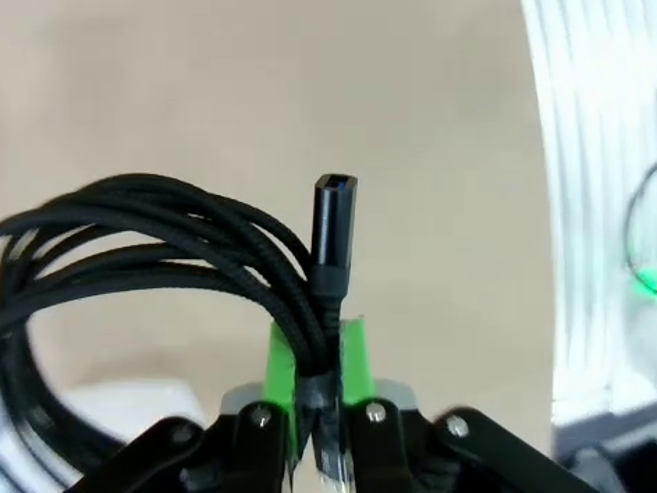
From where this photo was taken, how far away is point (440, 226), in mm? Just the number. 419
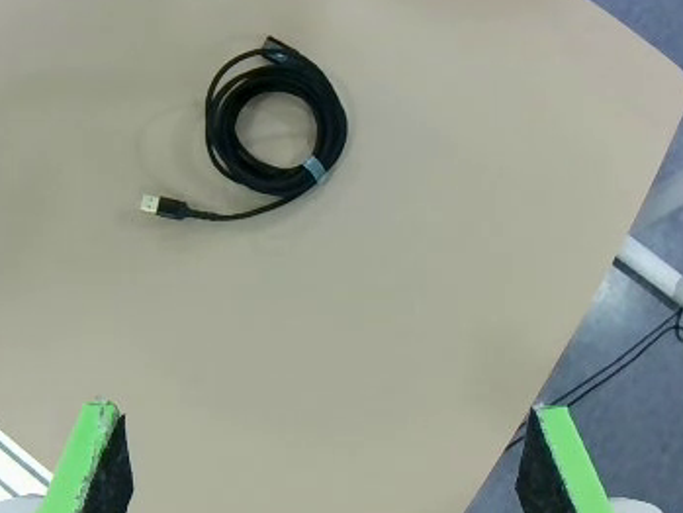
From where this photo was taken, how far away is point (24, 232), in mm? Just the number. 515
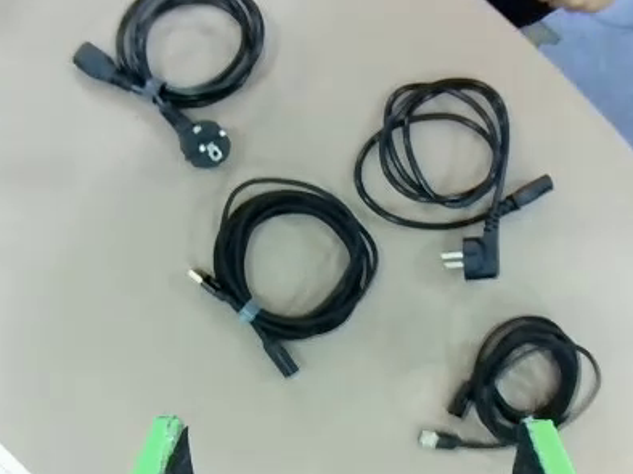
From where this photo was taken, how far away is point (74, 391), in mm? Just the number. 425
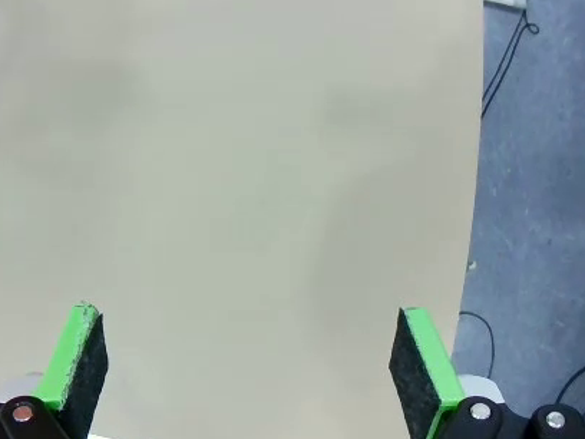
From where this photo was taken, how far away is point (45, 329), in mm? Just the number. 409
